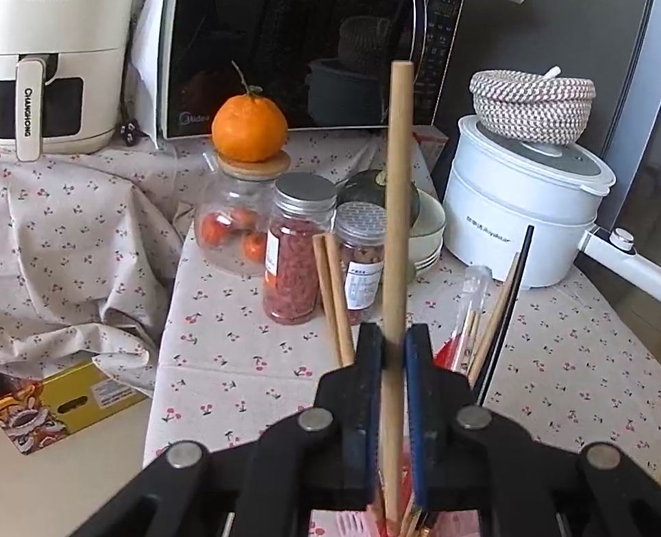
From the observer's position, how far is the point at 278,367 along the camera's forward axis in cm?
38.7

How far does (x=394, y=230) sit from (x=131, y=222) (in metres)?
0.461

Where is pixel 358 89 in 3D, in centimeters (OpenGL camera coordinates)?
(3.6, 26.0, -57.6)

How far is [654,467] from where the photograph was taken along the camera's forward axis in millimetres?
298

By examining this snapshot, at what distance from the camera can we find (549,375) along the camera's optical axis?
412 mm

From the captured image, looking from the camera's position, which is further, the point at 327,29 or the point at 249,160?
the point at 327,29

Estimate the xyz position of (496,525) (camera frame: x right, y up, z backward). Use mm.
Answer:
(22, -38, -49)

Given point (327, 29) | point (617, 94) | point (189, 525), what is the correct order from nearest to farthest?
1. point (189, 525)
2. point (327, 29)
3. point (617, 94)

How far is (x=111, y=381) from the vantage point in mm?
583

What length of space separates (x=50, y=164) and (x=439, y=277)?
52.4cm

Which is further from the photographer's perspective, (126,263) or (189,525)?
(126,263)

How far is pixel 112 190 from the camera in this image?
470 millimetres

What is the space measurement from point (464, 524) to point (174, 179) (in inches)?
20.03

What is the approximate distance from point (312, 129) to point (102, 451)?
1.993 ft

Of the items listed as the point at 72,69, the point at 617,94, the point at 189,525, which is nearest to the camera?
the point at 189,525

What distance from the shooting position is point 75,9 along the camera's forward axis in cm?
36.1

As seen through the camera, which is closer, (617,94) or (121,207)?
(121,207)

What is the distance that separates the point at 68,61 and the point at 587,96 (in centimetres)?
64.6

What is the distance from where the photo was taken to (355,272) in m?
0.403

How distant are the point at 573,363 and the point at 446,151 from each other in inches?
21.66

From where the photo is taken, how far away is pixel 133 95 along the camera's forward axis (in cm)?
51.0

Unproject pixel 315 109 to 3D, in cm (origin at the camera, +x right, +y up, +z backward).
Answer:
(-2.5, 22.1, -56.5)

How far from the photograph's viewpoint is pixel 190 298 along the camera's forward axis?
1.438 ft
